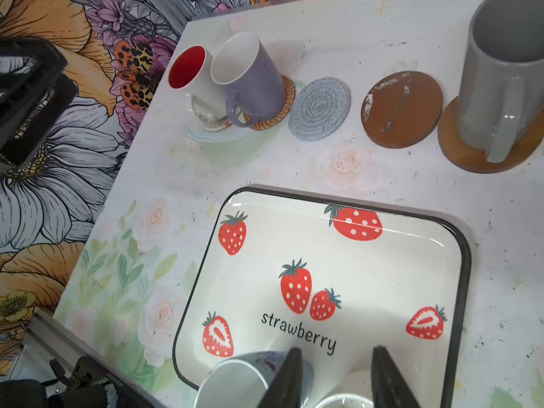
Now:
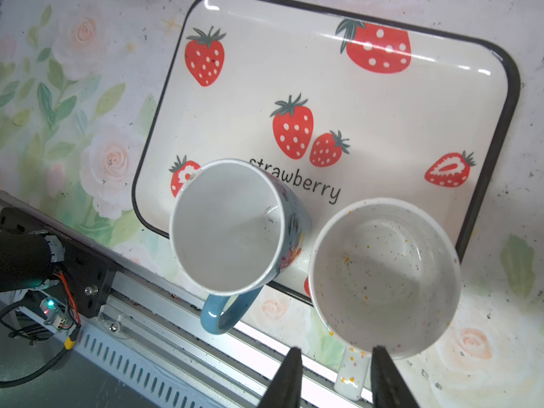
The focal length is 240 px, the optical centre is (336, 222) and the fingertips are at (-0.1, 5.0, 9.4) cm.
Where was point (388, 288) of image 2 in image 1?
out of view
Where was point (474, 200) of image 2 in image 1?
[451, 351]
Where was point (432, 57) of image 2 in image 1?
[397, 229]
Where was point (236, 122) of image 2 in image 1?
[253, 283]
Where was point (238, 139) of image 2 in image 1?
[254, 298]
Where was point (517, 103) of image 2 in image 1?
[471, 262]
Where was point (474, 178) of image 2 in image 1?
[448, 331]
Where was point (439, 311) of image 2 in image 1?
out of view
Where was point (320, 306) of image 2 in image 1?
out of view
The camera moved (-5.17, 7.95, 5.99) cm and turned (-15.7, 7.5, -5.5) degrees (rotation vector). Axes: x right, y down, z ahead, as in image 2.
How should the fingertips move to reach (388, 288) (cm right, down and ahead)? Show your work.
Match in image 1: out of view, so can't triangulate
Depth ≈ 23.0 cm
Right of the camera ≈ 5.1 cm
Down from the camera ≈ 5.9 cm
From the fingertips = (right, down, depth) - fingertips = (5.1, 5.9, 23.0) - (-0.1, 5.0, 9.4) = (5.2, 0.9, 13.6) cm
Between the fingers? no
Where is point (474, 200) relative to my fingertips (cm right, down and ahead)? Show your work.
Match in image 1: (451, 351)
Lens distortion: small, but non-square pixels can throw off triangulation
Depth ≈ 21.0 cm
Right of the camera = (x - centre x) · depth / focal length = (474 - 336) · 21.0 / 240 = 12.1 cm
Down from the camera = (y - centre y) · depth / focal length = (200 - 222) · 21.0 / 240 = -1.9 cm
From the fingertips = (right, down, depth) - fingertips = (12.1, -1.9, 21.0) - (-0.1, 5.0, 9.4) = (12.2, -6.9, 11.6) cm
Between the fingers? no
